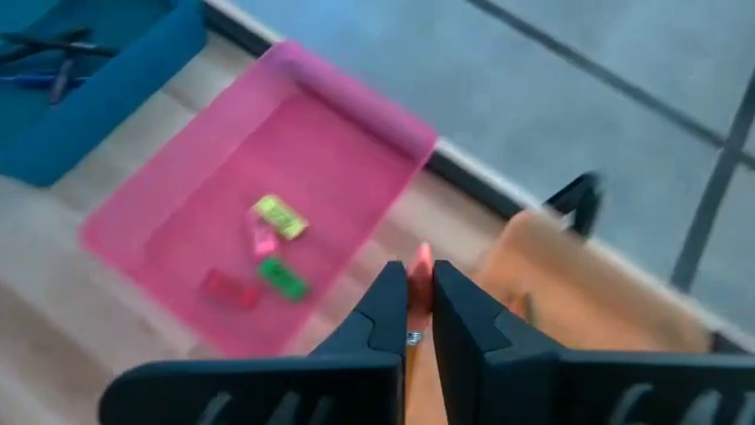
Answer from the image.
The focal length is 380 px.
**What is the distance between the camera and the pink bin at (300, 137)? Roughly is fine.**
41cm

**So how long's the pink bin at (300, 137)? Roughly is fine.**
27cm

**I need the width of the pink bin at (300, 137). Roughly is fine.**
19cm

